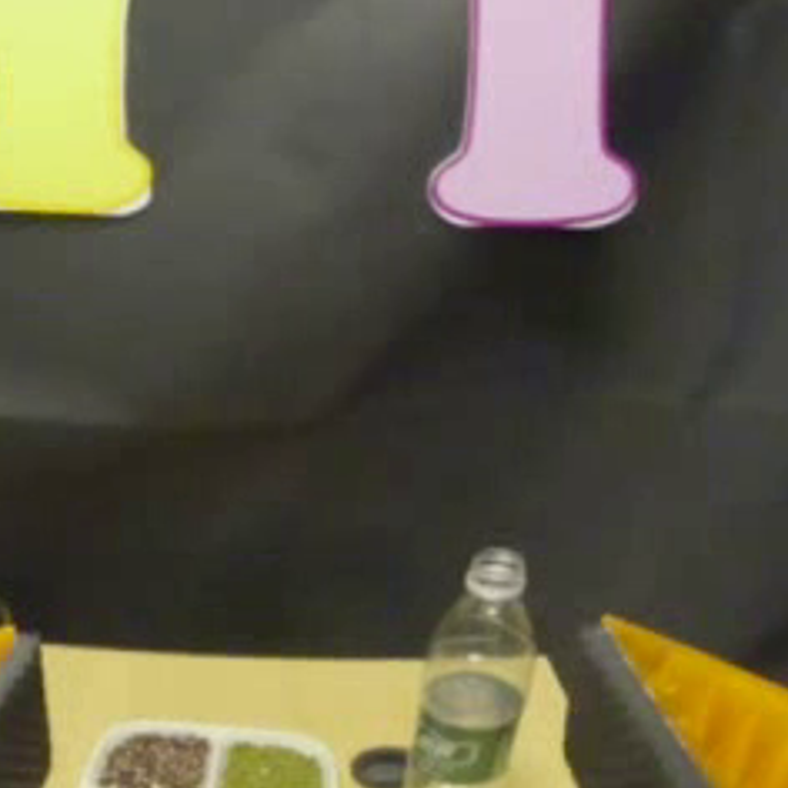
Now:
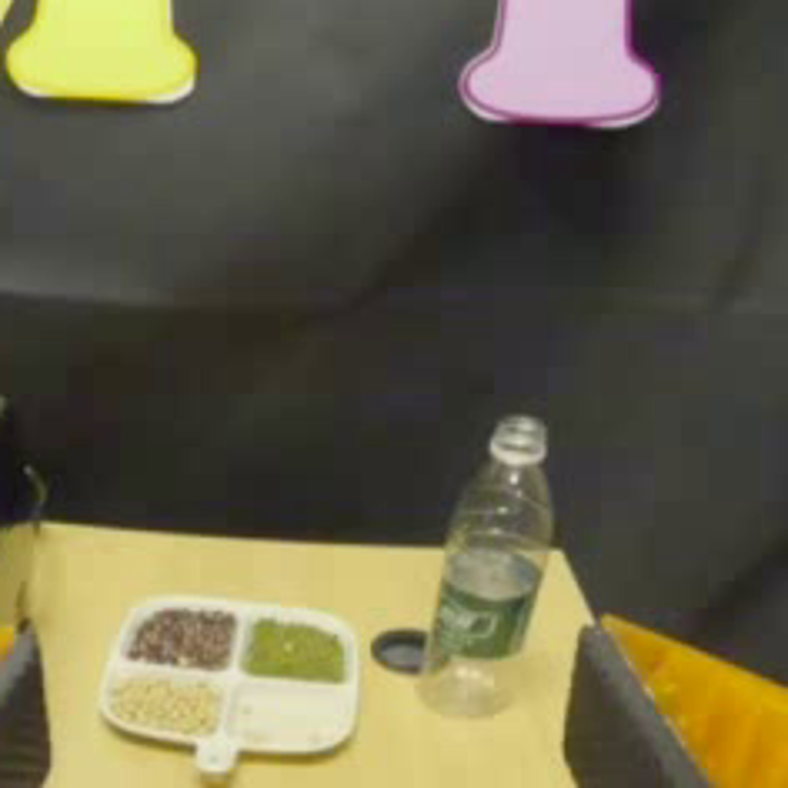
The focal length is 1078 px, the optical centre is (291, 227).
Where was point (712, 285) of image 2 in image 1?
[695, 380]
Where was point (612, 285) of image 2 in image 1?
[592, 384]
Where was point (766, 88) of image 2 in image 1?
[748, 175]
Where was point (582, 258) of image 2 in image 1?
[560, 359]
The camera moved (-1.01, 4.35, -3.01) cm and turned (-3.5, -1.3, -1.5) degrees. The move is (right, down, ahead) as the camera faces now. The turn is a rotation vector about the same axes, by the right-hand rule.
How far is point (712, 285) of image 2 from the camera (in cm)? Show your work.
Same point in image 1: (695, 380)
Lens distortion: too large to triangulate
Depth by eye ≈ 83.8 cm
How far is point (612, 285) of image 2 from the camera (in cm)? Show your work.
Same point in image 1: (592, 384)
Lens distortion: too large to triangulate
Depth by eye ≈ 83.7 cm
